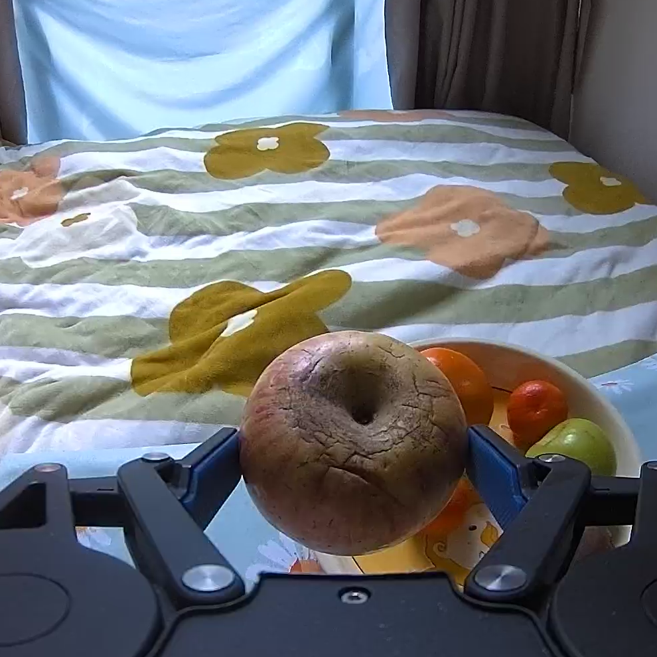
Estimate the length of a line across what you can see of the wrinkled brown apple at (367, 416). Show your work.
Actual span ~ 6.4 cm
Opposite edges: (290, 538), (411, 348)
Span in the image = sqrt((411 - 290)**2 + (538 - 348)**2) = 225 px
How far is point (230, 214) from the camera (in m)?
0.832
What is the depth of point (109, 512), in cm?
8.9
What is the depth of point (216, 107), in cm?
133.0
